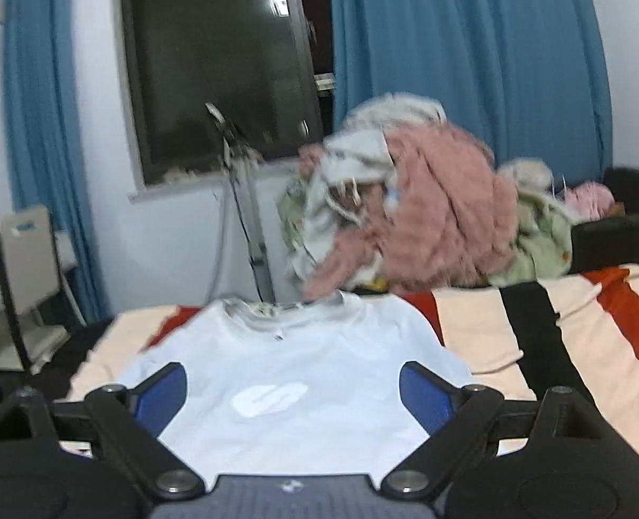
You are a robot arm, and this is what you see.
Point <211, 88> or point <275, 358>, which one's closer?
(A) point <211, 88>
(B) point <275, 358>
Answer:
B
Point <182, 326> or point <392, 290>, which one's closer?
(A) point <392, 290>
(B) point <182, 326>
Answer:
B
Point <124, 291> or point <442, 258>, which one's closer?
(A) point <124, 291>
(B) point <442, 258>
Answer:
B
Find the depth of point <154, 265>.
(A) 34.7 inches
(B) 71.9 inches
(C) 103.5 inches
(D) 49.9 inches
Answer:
B
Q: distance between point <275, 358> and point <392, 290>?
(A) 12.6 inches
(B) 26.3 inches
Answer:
B
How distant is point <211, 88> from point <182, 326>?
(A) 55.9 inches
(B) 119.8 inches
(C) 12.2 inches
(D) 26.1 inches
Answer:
A
